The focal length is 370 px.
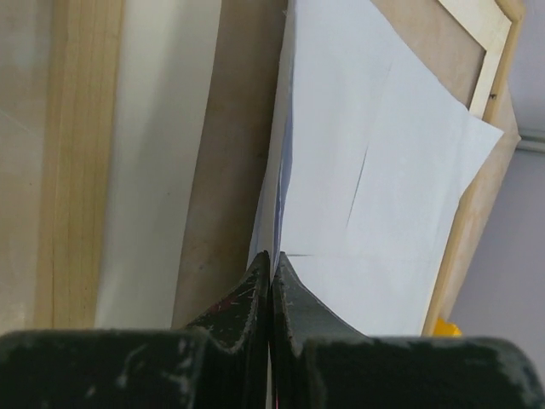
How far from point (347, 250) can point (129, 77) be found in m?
0.189

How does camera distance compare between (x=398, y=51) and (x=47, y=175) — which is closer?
(x=47, y=175)

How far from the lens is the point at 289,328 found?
2.89 inches

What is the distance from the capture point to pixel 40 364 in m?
0.032

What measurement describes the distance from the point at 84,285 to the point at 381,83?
209mm

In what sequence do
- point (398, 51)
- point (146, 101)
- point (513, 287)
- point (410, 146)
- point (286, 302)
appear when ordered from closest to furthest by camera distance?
point (286, 302) < point (146, 101) < point (398, 51) < point (410, 146) < point (513, 287)

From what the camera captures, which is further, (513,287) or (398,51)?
(513,287)

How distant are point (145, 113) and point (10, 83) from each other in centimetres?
4.2

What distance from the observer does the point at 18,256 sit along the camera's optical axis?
12.3 centimetres

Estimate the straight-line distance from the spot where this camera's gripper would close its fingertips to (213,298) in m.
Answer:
0.057

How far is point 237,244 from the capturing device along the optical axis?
0.626ft

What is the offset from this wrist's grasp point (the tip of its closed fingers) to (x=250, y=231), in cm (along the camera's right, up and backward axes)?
(-1.1, 0.7, -4.6)

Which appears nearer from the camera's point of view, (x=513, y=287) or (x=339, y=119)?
(x=339, y=119)

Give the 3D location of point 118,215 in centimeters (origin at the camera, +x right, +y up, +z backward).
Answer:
(-5.9, -0.4, -14.3)

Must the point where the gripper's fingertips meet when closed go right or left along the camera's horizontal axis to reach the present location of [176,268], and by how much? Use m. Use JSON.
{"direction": "left", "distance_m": 0.043}

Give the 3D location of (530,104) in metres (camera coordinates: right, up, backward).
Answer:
(0.364, 0.141, -0.504)

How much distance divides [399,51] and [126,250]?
0.708 ft

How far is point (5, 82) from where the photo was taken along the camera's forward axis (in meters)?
0.108

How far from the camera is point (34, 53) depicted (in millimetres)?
111

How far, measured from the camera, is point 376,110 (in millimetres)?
248

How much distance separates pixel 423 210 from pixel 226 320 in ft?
1.018

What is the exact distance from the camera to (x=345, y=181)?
9.58 inches

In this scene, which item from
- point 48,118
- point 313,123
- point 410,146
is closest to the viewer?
point 48,118

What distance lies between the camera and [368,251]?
0.955 ft

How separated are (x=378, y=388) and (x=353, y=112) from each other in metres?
0.217

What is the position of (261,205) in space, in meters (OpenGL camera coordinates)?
(-0.005, -0.001, -0.193)

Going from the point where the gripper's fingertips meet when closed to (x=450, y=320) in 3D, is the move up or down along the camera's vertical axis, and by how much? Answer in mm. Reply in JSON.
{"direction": "down", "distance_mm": 165}
